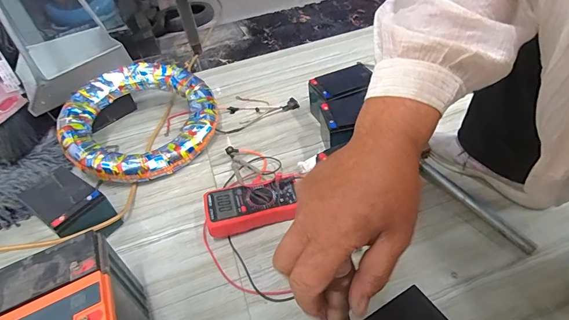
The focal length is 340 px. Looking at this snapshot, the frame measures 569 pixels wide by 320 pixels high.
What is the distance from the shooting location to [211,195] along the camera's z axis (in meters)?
0.677

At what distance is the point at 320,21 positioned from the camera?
4.707 ft

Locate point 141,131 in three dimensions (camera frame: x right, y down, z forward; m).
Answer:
(-0.418, -0.084, 0.987)

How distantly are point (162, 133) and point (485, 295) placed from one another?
2.768ft

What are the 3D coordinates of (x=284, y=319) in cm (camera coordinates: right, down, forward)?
(0.0, 25.3, 53.4)

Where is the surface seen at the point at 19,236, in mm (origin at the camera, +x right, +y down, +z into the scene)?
(-579, 166, 737)

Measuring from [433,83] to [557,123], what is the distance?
11.5cm

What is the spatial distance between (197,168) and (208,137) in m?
0.087

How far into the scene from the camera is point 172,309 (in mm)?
573

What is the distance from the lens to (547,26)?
263 millimetres

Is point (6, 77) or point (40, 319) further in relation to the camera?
point (6, 77)

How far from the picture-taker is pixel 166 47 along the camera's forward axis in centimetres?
144.0

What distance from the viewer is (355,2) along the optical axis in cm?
154.7

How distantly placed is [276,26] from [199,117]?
0.747m

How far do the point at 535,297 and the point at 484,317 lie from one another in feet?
0.302

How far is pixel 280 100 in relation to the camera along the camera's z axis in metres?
1.005

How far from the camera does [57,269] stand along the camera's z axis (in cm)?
44.3

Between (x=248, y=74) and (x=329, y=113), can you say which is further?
(x=248, y=74)

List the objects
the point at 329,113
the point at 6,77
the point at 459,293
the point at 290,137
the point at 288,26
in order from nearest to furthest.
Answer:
the point at 459,293 → the point at 329,113 → the point at 290,137 → the point at 6,77 → the point at 288,26

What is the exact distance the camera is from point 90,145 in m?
0.810

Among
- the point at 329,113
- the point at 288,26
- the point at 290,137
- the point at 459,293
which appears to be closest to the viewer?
the point at 459,293

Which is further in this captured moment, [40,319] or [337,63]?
[337,63]

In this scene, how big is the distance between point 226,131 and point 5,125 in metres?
0.552
